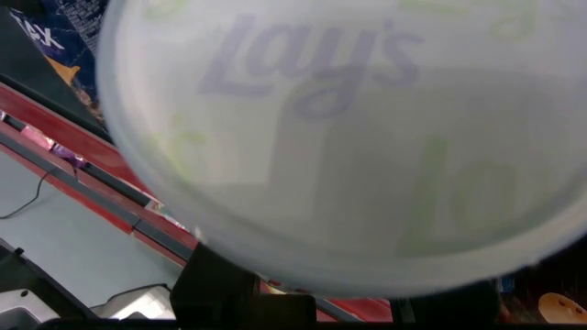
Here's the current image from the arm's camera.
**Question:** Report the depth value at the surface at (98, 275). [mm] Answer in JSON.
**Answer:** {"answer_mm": 1089}

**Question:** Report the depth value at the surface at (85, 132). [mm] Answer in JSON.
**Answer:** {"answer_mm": 321}

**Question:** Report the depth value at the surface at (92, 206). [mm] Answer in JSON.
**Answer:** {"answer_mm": 1146}

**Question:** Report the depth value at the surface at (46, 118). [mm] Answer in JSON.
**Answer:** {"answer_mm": 339}

